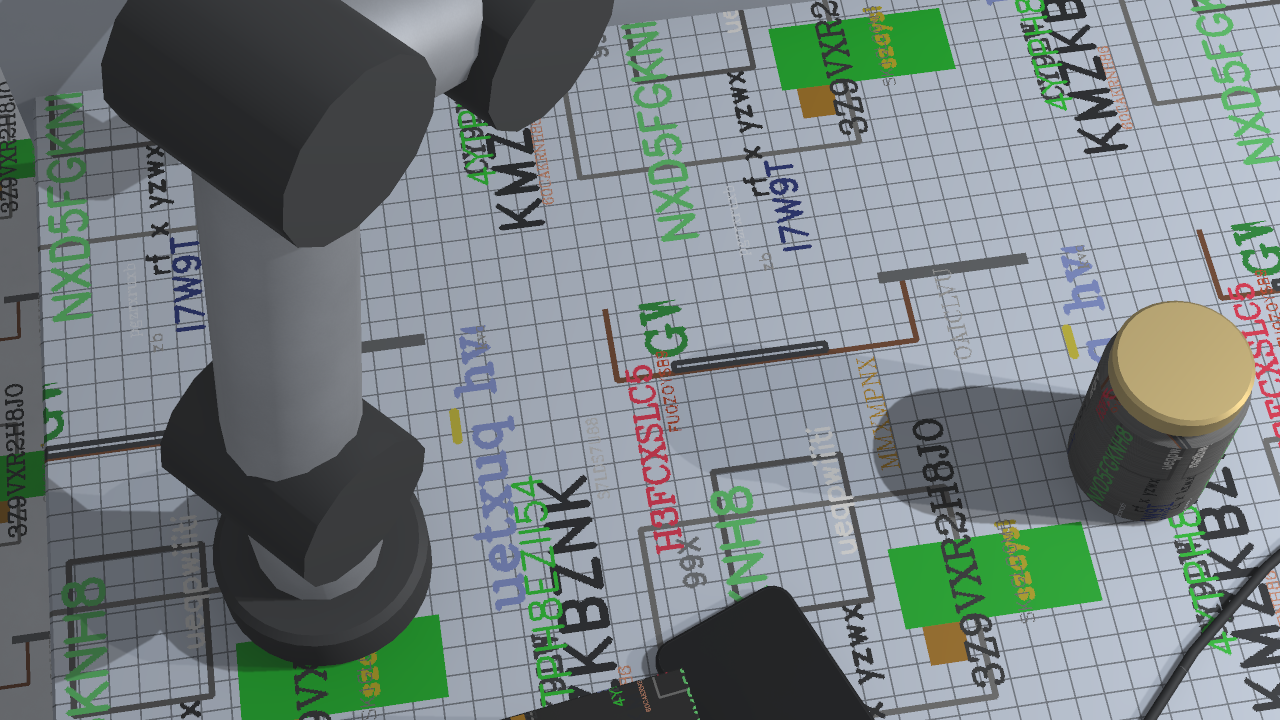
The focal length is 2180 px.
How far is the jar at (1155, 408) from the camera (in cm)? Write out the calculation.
Actual size ≈ 7.0 cm
Edge pixels: (1091, 382), (1231, 440)
Apparent size = √((1231 − 1091)² + (440 − 382)²) = 152 px
Distance = focal length × actual size / apparent size = 2180 × 7.0 / 152 = 100.4 cm
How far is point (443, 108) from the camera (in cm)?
122.9
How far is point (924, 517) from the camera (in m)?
1.112
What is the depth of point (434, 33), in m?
0.810
